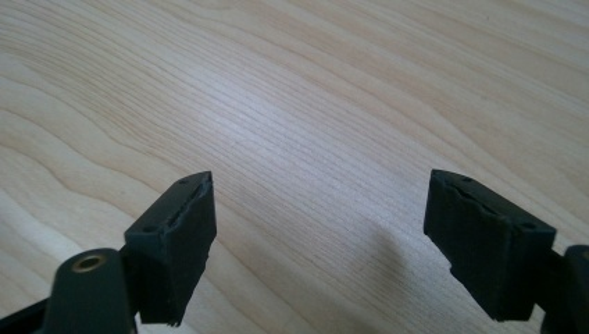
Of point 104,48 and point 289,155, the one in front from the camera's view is point 289,155.
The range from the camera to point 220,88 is 6 inches.
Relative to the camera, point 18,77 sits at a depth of 6 inches.
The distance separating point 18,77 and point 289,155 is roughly 6 inches.
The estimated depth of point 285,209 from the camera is 5 inches.
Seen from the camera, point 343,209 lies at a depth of 5 inches.
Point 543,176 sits 5 inches from the camera.
